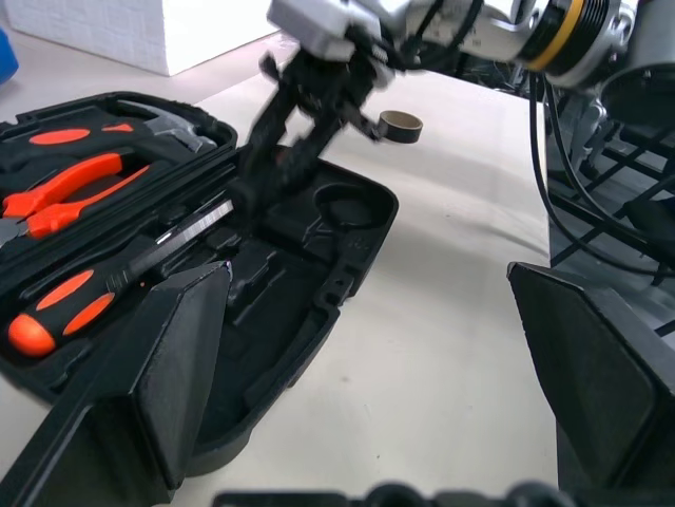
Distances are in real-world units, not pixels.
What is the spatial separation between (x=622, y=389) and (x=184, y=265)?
8.61 inches

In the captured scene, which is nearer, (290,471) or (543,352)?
(543,352)

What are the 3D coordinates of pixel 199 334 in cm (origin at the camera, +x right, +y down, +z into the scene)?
(-2.7, 1.6, 8.2)

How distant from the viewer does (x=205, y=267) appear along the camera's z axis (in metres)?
0.094

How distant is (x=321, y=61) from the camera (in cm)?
23.4

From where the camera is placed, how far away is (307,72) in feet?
0.786

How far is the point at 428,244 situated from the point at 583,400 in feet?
0.834

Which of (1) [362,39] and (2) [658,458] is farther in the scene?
(1) [362,39]

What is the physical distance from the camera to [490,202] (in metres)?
0.396

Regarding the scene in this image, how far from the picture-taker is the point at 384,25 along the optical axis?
0.746ft

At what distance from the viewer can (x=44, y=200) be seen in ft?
0.809

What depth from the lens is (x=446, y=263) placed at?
0.311 meters

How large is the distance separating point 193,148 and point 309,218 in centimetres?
11.6

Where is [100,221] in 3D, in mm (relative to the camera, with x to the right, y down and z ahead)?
(-135, -19, 237)

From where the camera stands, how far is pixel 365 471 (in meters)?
0.185

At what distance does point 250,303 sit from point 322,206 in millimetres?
101

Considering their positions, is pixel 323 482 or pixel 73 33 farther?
pixel 73 33

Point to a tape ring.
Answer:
[399,126]
